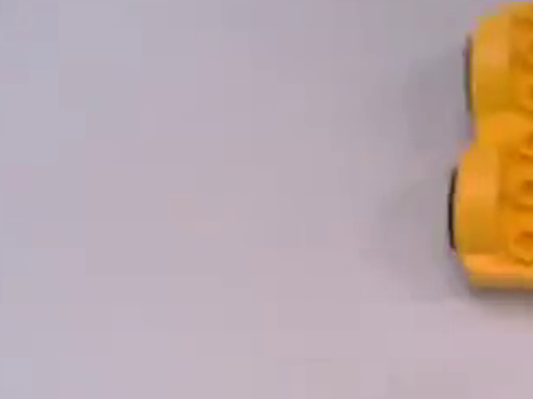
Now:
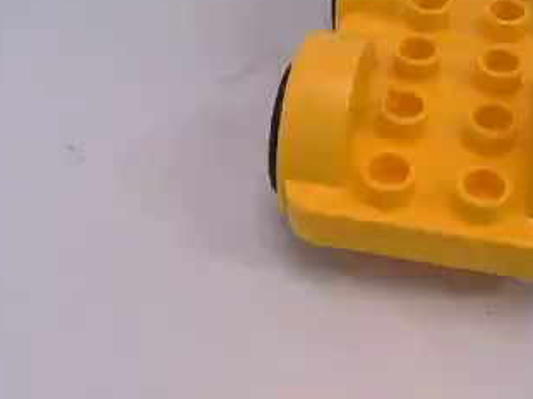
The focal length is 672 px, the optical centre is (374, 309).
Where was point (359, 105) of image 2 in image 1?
[501, 194]
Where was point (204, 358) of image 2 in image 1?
[427, 365]
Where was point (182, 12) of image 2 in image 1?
[356, 106]
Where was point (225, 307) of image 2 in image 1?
[432, 330]
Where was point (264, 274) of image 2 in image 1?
[453, 304]
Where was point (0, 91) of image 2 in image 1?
[255, 195]
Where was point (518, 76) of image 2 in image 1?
out of view
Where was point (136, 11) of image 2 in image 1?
[324, 111]
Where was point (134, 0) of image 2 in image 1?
[321, 103]
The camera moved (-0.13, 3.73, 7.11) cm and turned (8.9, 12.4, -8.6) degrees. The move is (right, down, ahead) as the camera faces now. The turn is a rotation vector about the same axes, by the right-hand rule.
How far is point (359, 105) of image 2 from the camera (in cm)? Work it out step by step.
In image 1: (501, 194)
Lens distortion: small
With the camera's turn undone = (501, 194) rotated by (-8.9, -12.4, 8.6) degrees = (361, 309)
Parallax in y = 309 - 105 = 204 px
Pixels from centre = 309 - 309 = 0 px
Depth = (focal length * move down - pixels from centre * move ahead) / parallax = (672 * 3.73 - 0 * 7.11) / 204 = (2506.56 - 0) / 204 = 2506.56 / 204 = 12.3 cm
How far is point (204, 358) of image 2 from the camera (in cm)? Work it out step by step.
In image 1: (427, 365)
Lens distortion: small
With the camera's turn undone = (427, 365) rotated by (-8.9, -12.4, 8.6) degrees = (263, 470)
Parallax in y = 470 - 358 = 112 px
Pixels from centre = 470 - 309 = 161 px
Depth = (focal length * move down - pixels from centre * move ahead) / parallax = (672 * 3.73 - 161 * 7.11) / 112 = (2506.56 - 1144.71) / 112 = 1361.85 / 112 = 12.2 cm
